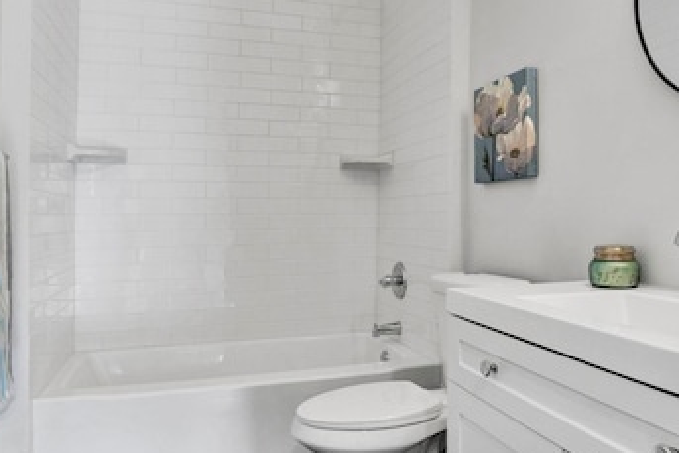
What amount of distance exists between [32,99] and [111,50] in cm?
92

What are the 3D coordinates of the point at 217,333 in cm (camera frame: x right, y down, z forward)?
(-63, 56, 306)

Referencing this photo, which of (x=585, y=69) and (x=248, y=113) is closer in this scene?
(x=585, y=69)

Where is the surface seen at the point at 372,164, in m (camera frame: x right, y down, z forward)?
(0.19, -0.34, 3.14)

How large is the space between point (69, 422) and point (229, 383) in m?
0.56

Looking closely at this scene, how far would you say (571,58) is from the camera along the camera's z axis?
1.75 metres

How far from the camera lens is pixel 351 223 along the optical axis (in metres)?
3.25

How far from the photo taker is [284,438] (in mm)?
2295

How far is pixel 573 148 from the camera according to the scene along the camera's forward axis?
68.6 inches

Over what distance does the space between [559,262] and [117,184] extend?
2.14 meters

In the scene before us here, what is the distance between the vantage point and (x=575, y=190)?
1733 millimetres

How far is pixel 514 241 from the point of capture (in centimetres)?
204

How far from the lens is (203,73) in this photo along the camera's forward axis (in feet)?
9.95

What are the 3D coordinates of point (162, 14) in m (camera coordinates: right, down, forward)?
(-0.88, -1.07, 2.97)

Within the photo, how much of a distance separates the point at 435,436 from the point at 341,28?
224 cm

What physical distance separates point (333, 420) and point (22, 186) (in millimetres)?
1318

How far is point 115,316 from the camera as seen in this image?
9.58 feet

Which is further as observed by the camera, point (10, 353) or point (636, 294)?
point (10, 353)

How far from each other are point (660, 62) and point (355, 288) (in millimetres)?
2130

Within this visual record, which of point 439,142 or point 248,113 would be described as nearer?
point 439,142

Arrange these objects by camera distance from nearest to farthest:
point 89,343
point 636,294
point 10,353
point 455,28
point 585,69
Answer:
1. point 636,294
2. point 585,69
3. point 10,353
4. point 455,28
5. point 89,343

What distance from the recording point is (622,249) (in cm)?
143

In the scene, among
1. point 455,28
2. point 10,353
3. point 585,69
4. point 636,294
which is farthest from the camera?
point 455,28
